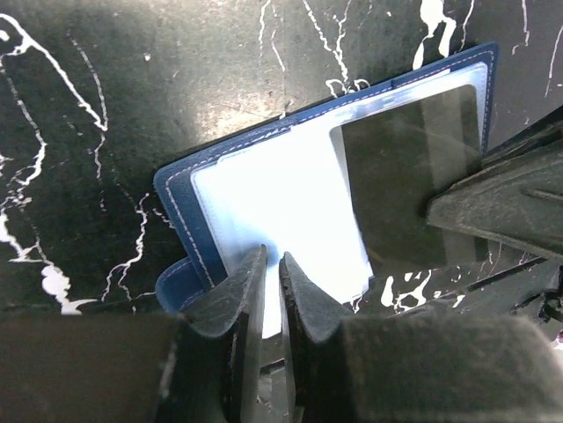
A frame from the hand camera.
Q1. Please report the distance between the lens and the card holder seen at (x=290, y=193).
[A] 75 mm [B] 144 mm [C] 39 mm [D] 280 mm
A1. B

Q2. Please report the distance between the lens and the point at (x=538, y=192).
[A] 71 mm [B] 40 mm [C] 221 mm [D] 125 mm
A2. D

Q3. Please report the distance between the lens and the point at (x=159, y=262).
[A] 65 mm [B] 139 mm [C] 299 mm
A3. B

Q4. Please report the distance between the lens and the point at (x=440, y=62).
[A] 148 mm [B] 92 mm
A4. A

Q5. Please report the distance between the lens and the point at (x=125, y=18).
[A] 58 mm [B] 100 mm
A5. B

